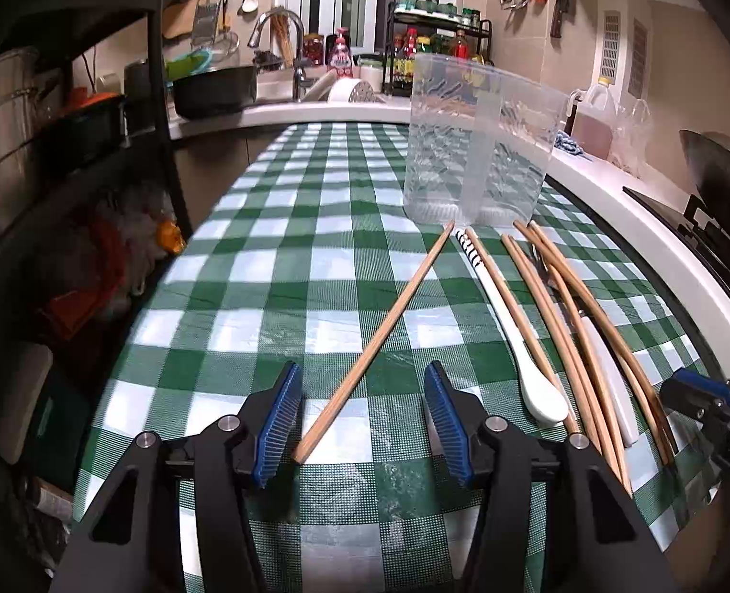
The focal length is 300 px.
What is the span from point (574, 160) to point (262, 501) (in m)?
0.629

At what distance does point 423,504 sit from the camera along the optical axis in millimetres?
98

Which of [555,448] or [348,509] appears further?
[348,509]

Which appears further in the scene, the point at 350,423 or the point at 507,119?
the point at 507,119

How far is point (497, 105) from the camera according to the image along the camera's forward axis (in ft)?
0.627

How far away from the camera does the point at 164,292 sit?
0.586 ft

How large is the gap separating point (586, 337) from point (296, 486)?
18.9 centimetres

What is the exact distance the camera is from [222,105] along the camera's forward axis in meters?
0.506

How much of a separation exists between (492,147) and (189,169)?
0.748m

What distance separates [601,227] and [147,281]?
0.982 meters

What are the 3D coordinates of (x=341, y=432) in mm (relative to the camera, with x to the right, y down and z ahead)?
(-10, 61, 122)

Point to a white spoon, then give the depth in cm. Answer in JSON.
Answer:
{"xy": [532, 364], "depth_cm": 14.4}

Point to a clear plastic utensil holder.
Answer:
[479,144]

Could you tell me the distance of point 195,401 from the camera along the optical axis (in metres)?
0.124

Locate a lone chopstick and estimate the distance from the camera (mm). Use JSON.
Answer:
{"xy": [378, 335], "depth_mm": 160}

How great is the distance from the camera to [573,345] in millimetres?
155

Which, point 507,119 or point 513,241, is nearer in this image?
point 507,119

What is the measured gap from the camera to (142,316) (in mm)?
160

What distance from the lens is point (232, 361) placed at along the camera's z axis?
0.145 m

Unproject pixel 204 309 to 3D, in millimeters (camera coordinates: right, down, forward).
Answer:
(-103, 9, 170)
